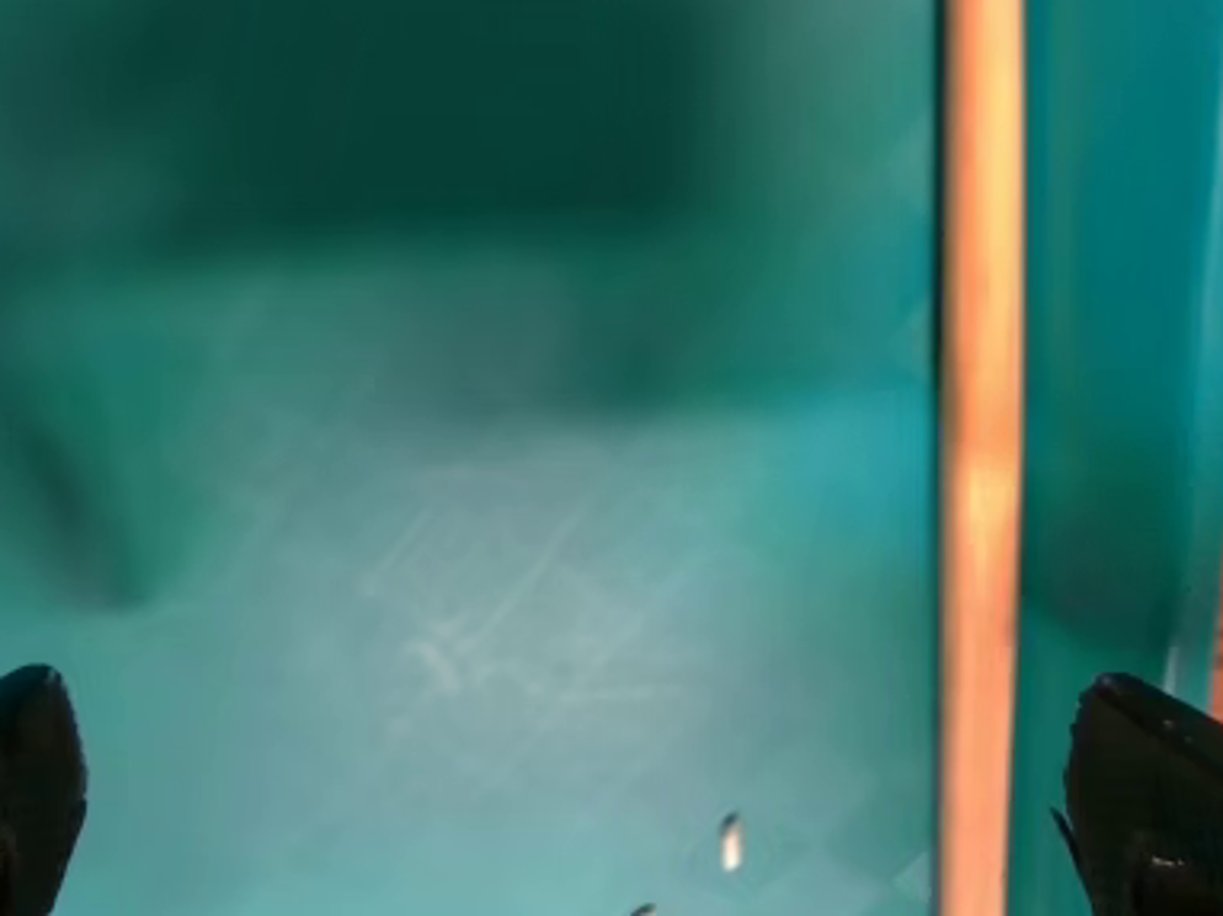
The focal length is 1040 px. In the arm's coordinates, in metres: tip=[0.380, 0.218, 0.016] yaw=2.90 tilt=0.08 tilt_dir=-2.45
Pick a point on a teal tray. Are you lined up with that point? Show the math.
Teal tray: pixel (453, 417)
Spot straight below the gripper: (561, 611)
Error right in the picture ≈ -0.011 m
Error up in the picture ≈ 0.023 m
Picture right, in the arm's axes = (cos(yaw), sin(yaw)) = (cos(2.90), sin(2.90)) = (-0.971, 0.239)
Picture up, in the arm's axes = (-sin(yaw), cos(yaw)) = (-0.239, -0.971)
Move = error right × picture right + error up × picture up = -0.011 × (-0.971, 0.239) + 0.023 × (-0.239, -0.971) = (0.005, -0.025) m
Goal = tip + move = (0.380, 0.218) + (0.005, -0.025) = (0.385, 0.193) m
Length of the move = √(0.005² + (-0.025)²) = 0.025 m
Lined up (within 0.02 m)? 0.025 ≥ 0.02, so no
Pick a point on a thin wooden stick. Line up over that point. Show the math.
Thin wooden stick: pixel (984, 325)
Spot straight below the gripper: (561, 611)
Error right in the picture ≈ 0.040 m
Error up in the picture ≈ 0.035 m
Picture right, in the arm's axes = (cos(yaw), sin(yaw)) = (cos(2.90), sin(2.90)) = (-0.971, 0.239)
Picture up, in the arm's axes = (-sin(yaw), cos(yaw)) = (-0.239, -0.971)
Move = error right × picture right + error up × picture up = 0.040 × (-0.971, 0.239) + 0.035 × (-0.239, -0.971) = (-0.047, -0.024) m
Goal = tip + move = (0.380, 0.218) + (-0.047, -0.024) = (0.333, 0.194) m
Length of the move = √((-0.047)² + (-0.024)²) = 0.053 m
Lined up before moving (within 0.02 m)? 0.053 ≥ 0.02, so no
